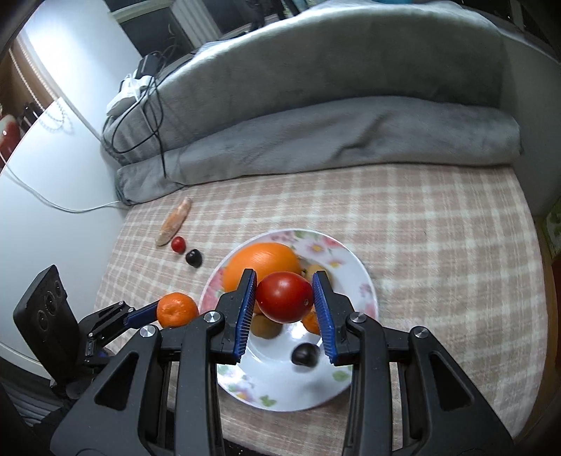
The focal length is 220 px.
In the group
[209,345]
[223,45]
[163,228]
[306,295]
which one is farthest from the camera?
[163,228]

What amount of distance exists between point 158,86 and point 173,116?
0.222ft

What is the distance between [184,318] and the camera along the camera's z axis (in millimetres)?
156

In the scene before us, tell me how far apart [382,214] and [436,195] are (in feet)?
0.250

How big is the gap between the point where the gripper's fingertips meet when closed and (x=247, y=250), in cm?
6.9

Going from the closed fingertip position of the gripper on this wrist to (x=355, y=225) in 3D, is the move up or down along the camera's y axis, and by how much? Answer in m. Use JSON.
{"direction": "up", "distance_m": 0.032}

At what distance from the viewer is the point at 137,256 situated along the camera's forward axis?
359 mm

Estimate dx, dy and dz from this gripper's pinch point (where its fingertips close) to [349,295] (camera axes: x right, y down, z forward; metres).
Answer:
(0.058, 0.028, 0.045)

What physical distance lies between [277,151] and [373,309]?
242mm

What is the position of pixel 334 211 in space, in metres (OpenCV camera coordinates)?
(0.063, -0.012, 0.254)

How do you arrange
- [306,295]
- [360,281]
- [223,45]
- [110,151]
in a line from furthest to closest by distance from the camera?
[110,151], [223,45], [360,281], [306,295]

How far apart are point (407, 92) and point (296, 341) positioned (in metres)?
0.320

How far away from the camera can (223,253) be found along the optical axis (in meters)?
0.283

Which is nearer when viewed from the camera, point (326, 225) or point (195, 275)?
point (326, 225)

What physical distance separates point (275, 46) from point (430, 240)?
28.6 centimetres

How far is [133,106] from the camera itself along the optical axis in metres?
0.298

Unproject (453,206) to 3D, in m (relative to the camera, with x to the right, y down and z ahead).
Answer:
(0.198, -0.017, 0.192)

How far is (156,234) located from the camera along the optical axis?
1.220 ft

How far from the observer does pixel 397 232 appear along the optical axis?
0.209 m

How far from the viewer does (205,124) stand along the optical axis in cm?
33.2

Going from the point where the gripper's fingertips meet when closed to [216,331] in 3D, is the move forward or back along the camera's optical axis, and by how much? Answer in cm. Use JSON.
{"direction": "back", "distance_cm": 5.8}

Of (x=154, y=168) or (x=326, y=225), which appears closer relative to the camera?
(x=326, y=225)

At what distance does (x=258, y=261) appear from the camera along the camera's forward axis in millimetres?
177

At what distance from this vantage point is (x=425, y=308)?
157 millimetres

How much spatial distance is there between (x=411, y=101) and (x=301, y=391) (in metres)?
0.334

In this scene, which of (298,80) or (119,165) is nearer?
(298,80)

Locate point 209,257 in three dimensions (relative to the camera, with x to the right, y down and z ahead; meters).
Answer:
(-0.101, 0.050, 0.289)
